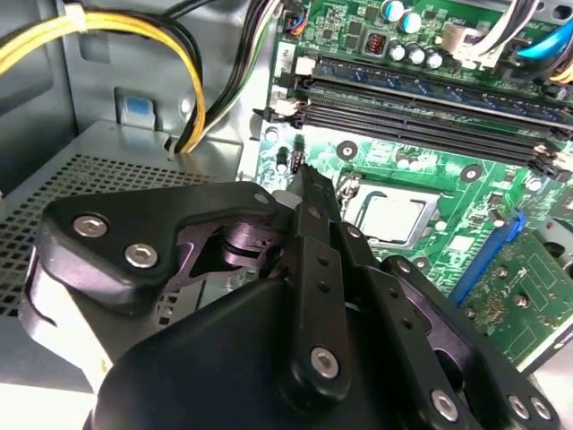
**Estimate the distance that separates the surface at column 512, row 130 and the cpu at column 393, row 218. Answer in centimetres. Digits only.**
8.0

**The surface at column 363, row 325 from the surface at column 295, row 91, distance, in centimetres? Digits only.**
12.4

**From where this photo was taken, how far away is the cpu at column 393, row 218, in centimetres? Digits only.**
22.2

**Checking: how far is the surface at column 277, row 30 from my camera right now, in centimetres? Digits only.**
16.7

